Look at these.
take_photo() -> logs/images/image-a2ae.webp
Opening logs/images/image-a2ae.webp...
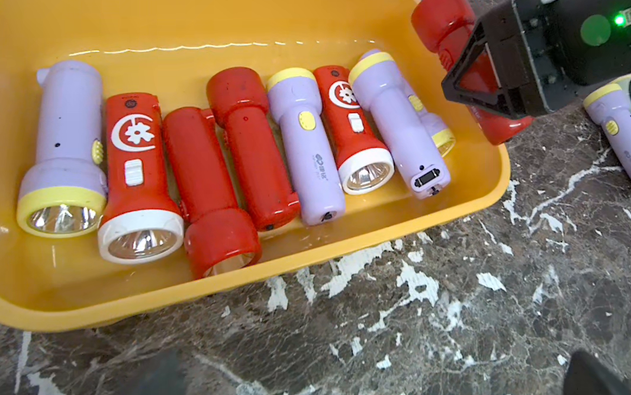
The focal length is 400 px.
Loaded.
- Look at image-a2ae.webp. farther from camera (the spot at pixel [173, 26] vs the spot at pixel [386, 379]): The spot at pixel [173, 26]
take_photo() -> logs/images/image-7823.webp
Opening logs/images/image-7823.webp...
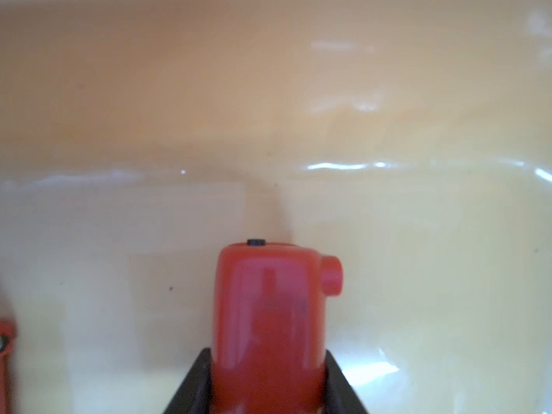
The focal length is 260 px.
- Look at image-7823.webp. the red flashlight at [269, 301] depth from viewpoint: 73 mm
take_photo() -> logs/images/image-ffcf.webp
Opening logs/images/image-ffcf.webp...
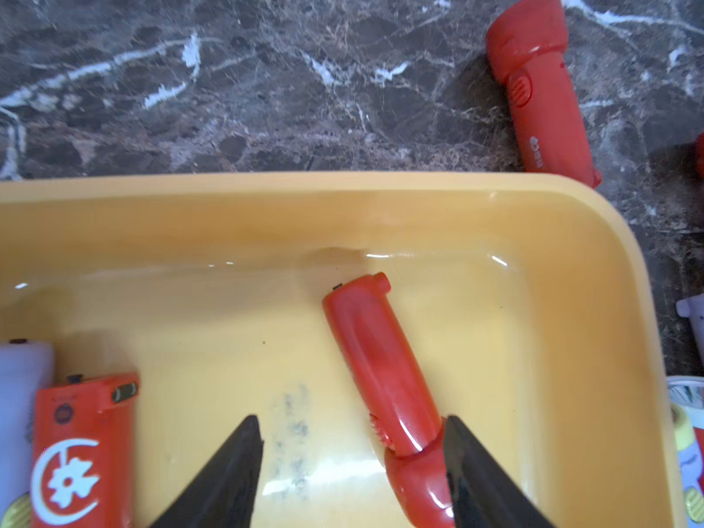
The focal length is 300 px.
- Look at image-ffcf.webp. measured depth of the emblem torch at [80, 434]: 136 mm
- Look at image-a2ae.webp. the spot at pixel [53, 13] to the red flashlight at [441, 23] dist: 293 mm
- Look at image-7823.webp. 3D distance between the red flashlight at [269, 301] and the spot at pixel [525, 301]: 117 mm
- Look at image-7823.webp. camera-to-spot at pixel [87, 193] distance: 104 mm
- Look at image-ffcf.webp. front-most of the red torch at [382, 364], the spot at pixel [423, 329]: The red torch at [382, 364]
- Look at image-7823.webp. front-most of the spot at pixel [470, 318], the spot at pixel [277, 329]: The spot at pixel [277, 329]
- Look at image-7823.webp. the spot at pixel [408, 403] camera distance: 117 mm
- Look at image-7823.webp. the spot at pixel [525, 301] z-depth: 114 mm
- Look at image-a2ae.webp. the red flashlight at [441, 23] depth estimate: 285 mm
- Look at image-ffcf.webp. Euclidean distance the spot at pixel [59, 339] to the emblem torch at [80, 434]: 56 mm
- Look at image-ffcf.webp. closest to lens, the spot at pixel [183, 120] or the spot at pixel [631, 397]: The spot at pixel [631, 397]
